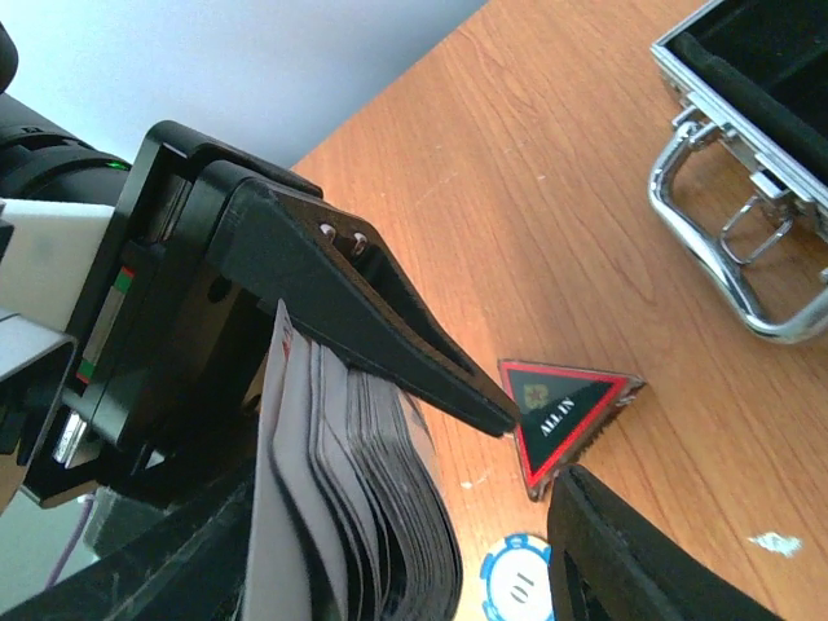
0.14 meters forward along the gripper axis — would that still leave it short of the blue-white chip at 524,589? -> no
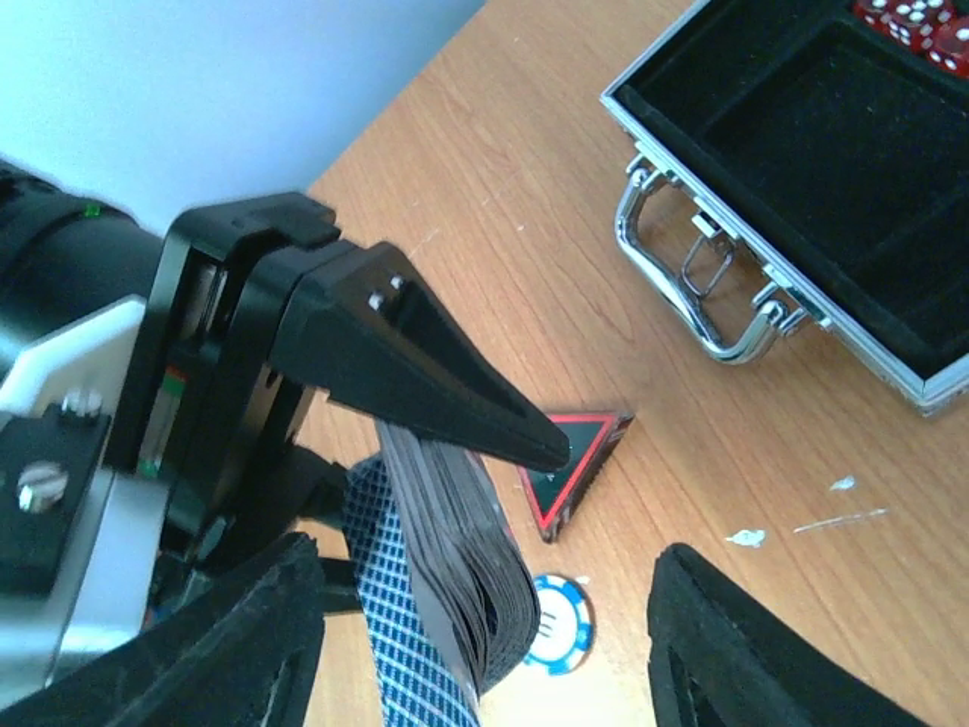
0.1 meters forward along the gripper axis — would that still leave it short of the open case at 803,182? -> yes
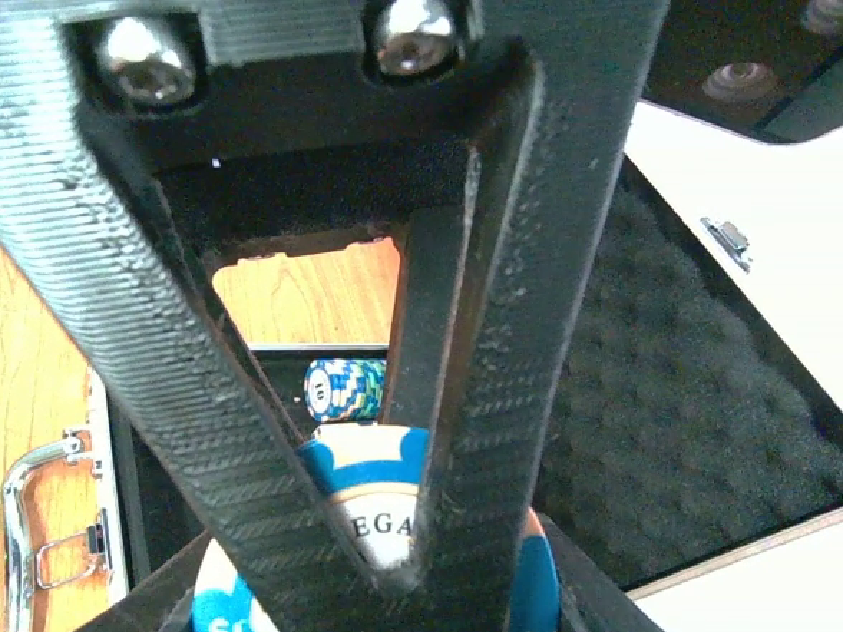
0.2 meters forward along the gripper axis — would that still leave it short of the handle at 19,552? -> no
